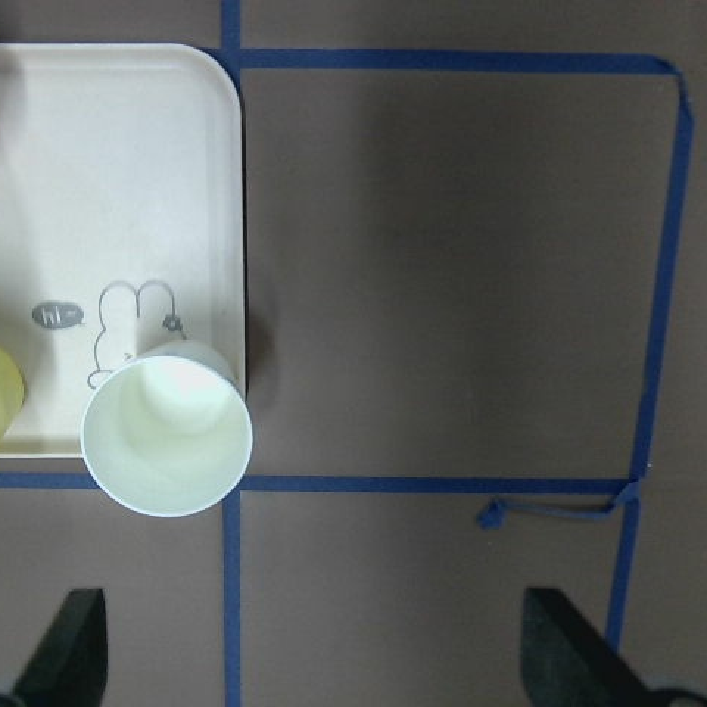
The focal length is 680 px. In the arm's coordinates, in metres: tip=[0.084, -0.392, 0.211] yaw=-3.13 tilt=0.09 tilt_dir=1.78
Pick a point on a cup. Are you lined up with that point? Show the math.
Cup: at (167, 438)
Spot straight below the gripper: (284, 375)
Gap right in the image ≈ -0.067 m
Gap up in the image ≈ -0.033 m
Image right, in the arm's axes = (cos(yaw), sin(yaw)) = (cos(-3.13), sin(-3.13)) = (-1.000, -0.012)
Image up, in the arm's axes = (-sin(yaw), cos(yaw)) = (0.012, -1.000)
Move = gap right × image right + gap up × image up = -0.067 × (-1.000, -0.012) + (-0.033) × (0.012, -1.000) = (0.067, 0.034) m
New position = tip + move = (0.084, -0.392) + (0.067, 0.034) = (0.151, -0.358) m
Length of the move = √(0.067² + 0.034²) = 0.075 m
Lined up (within 0.02 m)? 0.075 ≥ 0.02, so no
